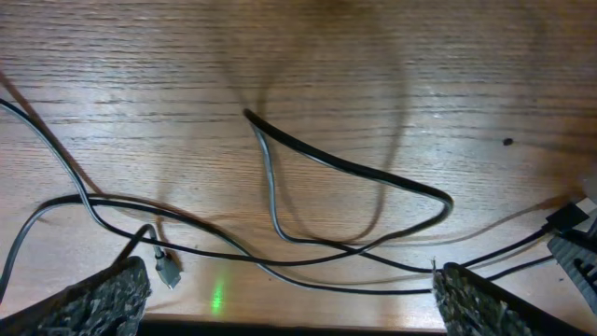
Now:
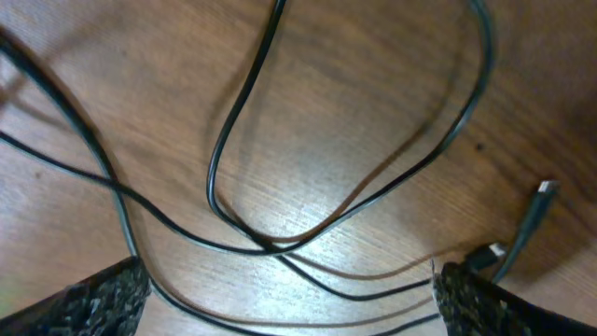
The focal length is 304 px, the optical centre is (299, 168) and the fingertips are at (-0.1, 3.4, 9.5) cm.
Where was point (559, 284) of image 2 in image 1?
out of view
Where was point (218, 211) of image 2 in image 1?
[292, 240]
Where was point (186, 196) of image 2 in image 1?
[274, 237]
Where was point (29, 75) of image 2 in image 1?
[161, 214]
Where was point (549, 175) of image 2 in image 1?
out of view
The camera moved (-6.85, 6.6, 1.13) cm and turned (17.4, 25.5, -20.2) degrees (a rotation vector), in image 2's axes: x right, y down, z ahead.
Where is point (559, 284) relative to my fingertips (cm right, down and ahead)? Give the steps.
Same point in image 1: out of view, so can't triangulate
Estimated depth: about 21.5 cm
Right of the camera: about 18.6 cm
Down from the camera: about 8.3 cm
From the fingertips = (right, down, depth) - fingertips = (18.6, 8.3, 21.5) - (-0.1, 3.4, 9.5) = (18.7, 4.9, 12.0) cm
Between the fingers? no
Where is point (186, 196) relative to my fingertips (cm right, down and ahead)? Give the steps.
Same point in image 1: (274, 237)
Lens distortion: small
With the camera's turn undone = (274, 237) rotated by (-17.4, -25.5, 20.2) degrees = (57, 322)
Disparity in x = 57 - 186 = -129 px
Pixels from centre = 57 - 299 = -242 px
Depth = (focal length * move right - pixels from centre * move ahead) / disparity = (304 * (-6.85) - (-242) * 1.13) / (-129) = (-2082.4 - (-273.46)) / (-129) = -1808.94 / (-129) = 14.0 cm
Right of the camera = (x - centre x) * depth / focal length = (186 - 299) * 14.0 / 304 = -5.2 cm
Down from the camera = (y - centre y) * depth / focal length = (196 - 168) * 14.0 / 304 = 1.3 cm
From the fingertips = (right, down, depth) - fingertips = (-5.2, 1.3, 14.0) - (-0.1, 3.4, 9.5) = (-5.1, -2.1, 4.5) cm
Between the fingers? no
